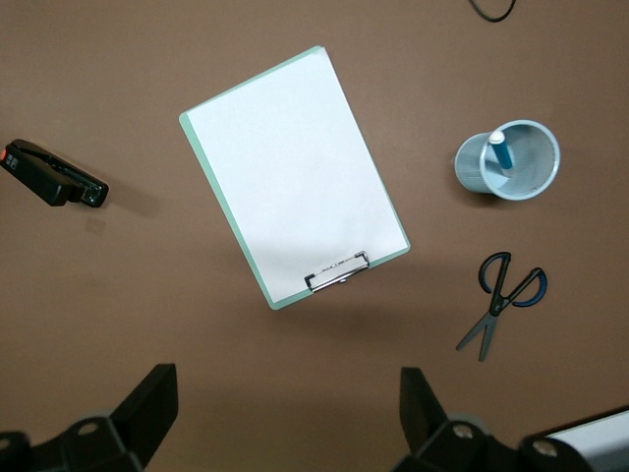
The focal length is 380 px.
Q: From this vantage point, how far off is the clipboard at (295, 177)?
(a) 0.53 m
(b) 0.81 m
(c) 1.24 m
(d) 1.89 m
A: (a) 0.53 m
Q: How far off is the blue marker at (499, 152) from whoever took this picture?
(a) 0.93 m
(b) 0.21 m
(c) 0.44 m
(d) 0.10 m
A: (c) 0.44 m
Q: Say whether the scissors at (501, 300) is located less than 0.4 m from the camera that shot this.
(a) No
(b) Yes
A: (a) No
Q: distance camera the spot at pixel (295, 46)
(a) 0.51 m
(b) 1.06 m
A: (a) 0.51 m
